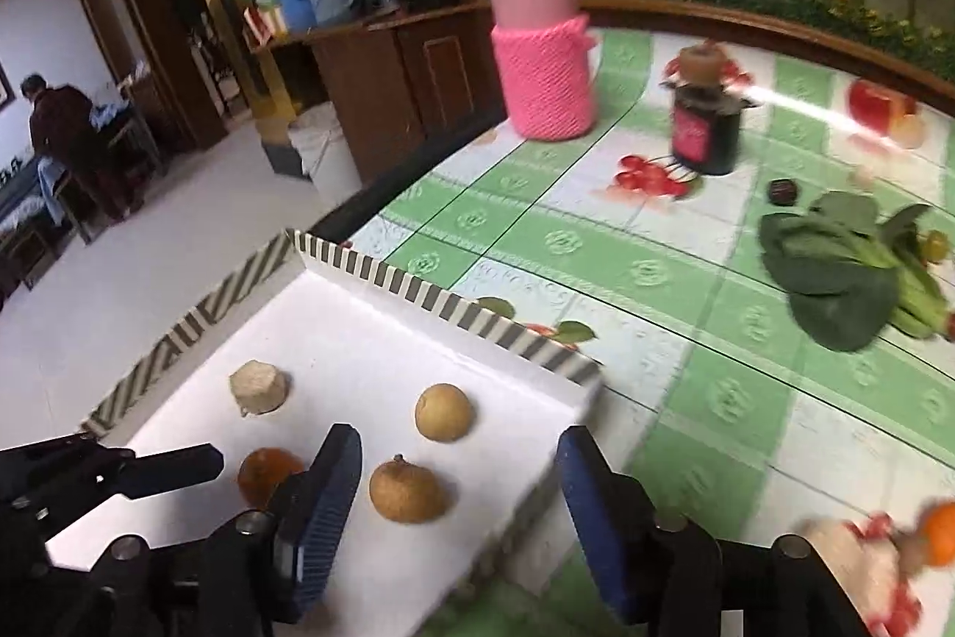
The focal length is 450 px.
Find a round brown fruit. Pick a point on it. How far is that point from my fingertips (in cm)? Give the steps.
Where the fingertips would meet: at (460, 442), depth ≈ 12.9 cm
Round brown fruit: at (442, 414), depth ≈ 18.2 cm
Forward = object depth − fingertip depth = 18.2 − 12.9 = 5.3 cm
Right of the fingertips ≈ -0.7 cm
Down from the fingertips ≈ 0.3 cm
Total distance = √(forward² + right² + down²) = √(5.3² + (-0.7)² + 0.3²) = 5.4 cm
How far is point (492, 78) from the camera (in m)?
1.271
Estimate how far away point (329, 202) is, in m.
1.867
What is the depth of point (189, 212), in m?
2.260
